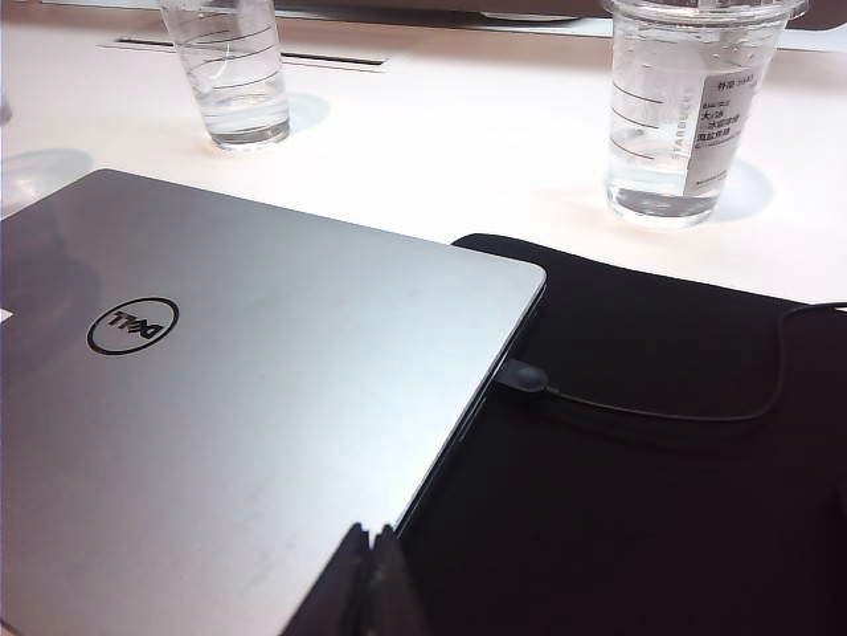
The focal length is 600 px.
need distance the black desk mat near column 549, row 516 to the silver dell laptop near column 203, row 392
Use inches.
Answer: 5.5
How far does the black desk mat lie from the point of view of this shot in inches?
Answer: 8.1
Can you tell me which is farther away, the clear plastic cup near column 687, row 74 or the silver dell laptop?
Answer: clear plastic cup
